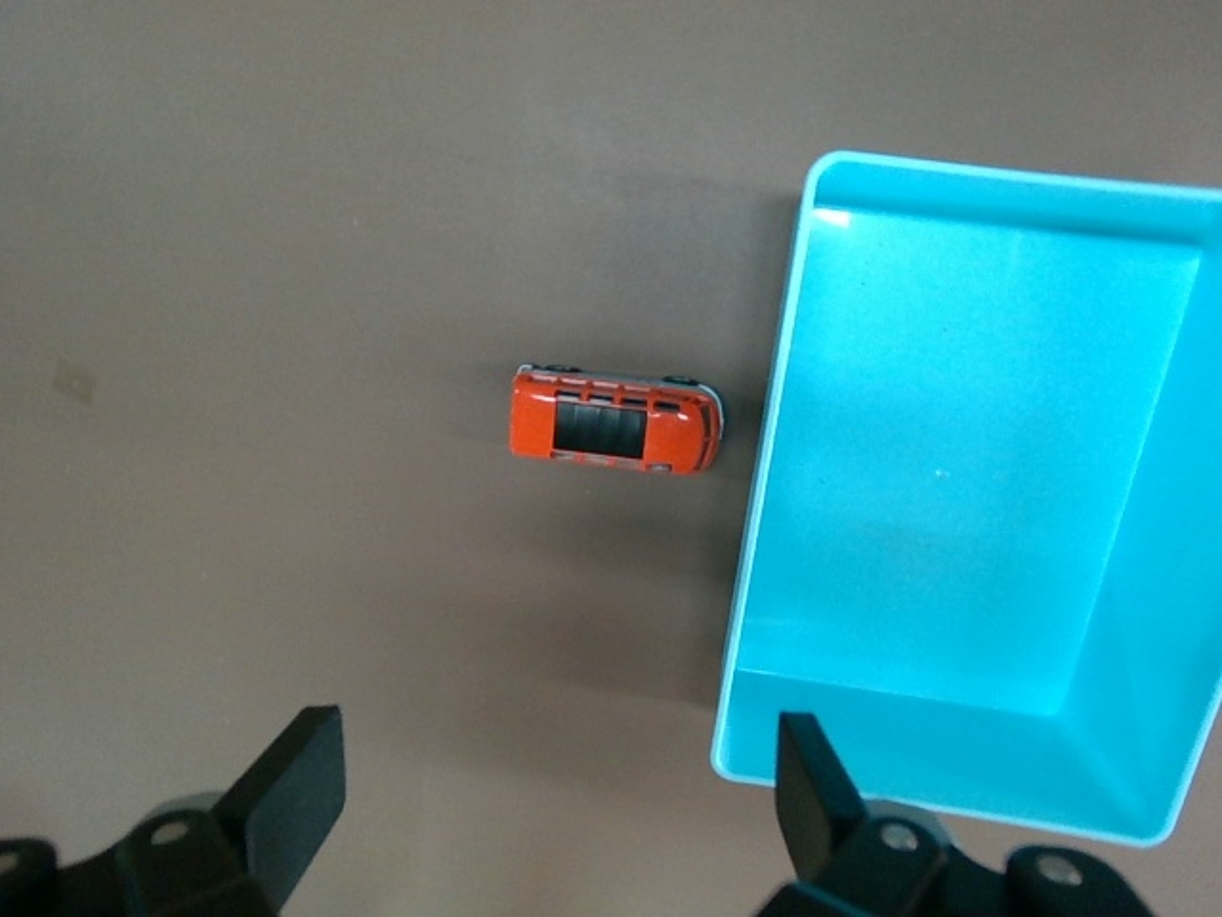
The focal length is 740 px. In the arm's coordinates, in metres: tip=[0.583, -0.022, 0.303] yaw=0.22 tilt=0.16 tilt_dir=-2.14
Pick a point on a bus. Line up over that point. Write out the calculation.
Bus: at (615, 423)
Going straight down, the gripper lands at: (642, 466)
Error right in the picture ≈ -0.015 m
Error up in the picture ≈ 0.024 m
Picture right, in the arm's axes = (cos(yaw), sin(yaw)) = (cos(0.22), sin(0.22)) = (0.976, 0.218)
Picture up, in the arm's axes = (-sin(yaw), cos(yaw)) = (-0.218, 0.976)
Move = error right × picture right + error up × picture up = -0.015 × (0.976, 0.218) + 0.024 × (-0.218, 0.976) = (-0.020, 0.020) m
New position = tip + move = (0.583, -0.022) + (-0.020, 0.020) = (0.563, -0.002) m
Distance to move = √((-0.020)² + 0.020²) = 0.028 m
Lined up already (within 0.02 m)? 0.028 ≥ 0.02, so no
